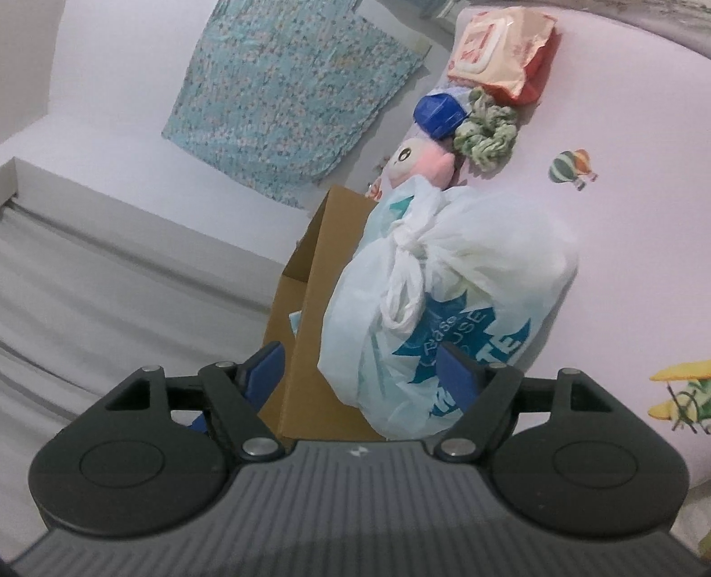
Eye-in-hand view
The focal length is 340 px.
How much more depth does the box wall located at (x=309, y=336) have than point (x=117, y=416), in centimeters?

32.9 cm

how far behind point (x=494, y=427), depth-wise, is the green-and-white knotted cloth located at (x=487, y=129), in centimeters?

27.0 cm

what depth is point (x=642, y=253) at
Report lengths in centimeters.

14.7 cm

